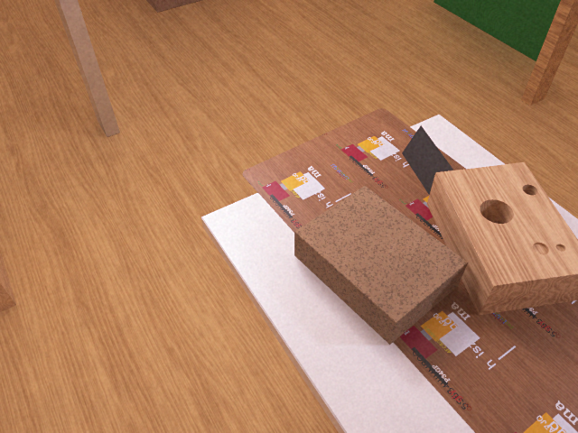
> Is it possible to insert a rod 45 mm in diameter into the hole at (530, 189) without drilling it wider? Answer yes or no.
no
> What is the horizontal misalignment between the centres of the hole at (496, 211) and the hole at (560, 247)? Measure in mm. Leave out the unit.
99
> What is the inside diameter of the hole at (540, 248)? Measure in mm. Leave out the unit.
22
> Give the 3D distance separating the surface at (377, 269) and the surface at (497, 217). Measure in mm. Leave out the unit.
233
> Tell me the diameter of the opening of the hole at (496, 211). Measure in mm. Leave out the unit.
49
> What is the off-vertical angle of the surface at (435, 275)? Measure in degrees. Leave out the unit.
90
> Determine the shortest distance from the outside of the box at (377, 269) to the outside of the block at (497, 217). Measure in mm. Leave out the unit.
10
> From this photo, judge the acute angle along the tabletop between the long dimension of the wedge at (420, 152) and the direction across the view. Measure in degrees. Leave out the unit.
74
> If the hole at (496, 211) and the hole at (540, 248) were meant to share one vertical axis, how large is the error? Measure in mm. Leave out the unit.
82
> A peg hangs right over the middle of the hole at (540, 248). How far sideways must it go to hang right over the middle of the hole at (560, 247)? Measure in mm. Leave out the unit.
28
